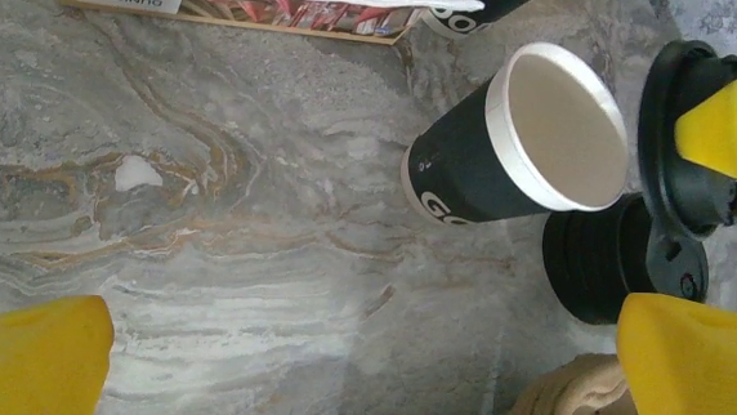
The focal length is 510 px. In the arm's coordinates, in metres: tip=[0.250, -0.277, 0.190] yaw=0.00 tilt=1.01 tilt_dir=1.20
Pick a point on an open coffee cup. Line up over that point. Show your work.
Open coffee cup: at (478, 173)
Going straight down, the gripper lands at: (172, 357)
Gap right in the picture ≈ 0.122 m
Gap up in the picture ≈ 0.087 m
Picture right, in the arm's axes = (cos(yaw), sin(yaw)) = (cos(0.00), sin(0.00)) = (1.000, 0.000)
Picture up, in the arm's axes = (-sin(yaw), cos(yaw)) = (0.000, 1.000)
Move = gap right * picture right + gap up * picture up = 0.122 * (1.000, 0.000) + 0.087 * (0.000, 1.000) = (0.122, 0.087) m
Goal = tip + move = (0.250, -0.277) + (0.122, 0.087) = (0.372, -0.190) m
Distance to move = sqrt(0.122^2 + 0.087^2) = 0.150 m
Lined up before moving (within 0.02 m)? 0.150 >= 0.02, so no
